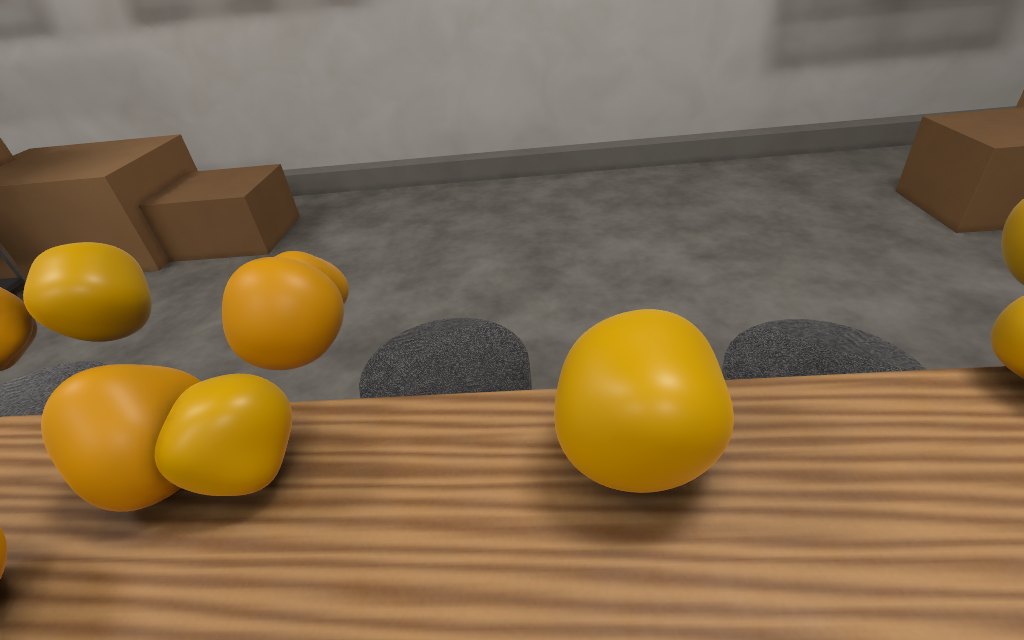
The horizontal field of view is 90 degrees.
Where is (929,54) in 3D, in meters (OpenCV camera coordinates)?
(2.721, -1.731, 3.341)

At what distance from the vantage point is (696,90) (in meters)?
3.51

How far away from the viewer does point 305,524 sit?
0.59m

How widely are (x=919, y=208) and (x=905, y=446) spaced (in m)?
2.71

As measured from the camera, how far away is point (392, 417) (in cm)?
71.2

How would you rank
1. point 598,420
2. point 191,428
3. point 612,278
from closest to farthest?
point 598,420 < point 191,428 < point 612,278

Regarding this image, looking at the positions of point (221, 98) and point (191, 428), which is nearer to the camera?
point (191, 428)

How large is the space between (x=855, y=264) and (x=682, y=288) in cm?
78.5

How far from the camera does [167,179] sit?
2.99m

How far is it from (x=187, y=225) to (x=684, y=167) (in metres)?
3.02

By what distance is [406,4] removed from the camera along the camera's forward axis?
127.97 inches

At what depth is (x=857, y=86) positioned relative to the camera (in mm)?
3465

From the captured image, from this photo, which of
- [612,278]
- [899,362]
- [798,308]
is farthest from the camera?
[612,278]

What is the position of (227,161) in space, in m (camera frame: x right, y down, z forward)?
(-2.159, -1.203, 3.889)

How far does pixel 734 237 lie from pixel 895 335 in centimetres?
88.5

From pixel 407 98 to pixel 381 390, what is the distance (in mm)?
2917

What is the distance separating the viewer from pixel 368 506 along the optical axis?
0.60 meters

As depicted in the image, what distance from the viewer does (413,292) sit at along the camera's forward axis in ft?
8.03

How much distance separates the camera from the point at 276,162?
3.88 m

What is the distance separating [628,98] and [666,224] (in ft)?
4.24

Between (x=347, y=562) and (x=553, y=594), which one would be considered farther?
(x=347, y=562)

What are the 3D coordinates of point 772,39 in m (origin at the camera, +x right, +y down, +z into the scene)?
(1.684, -1.813, 3.313)
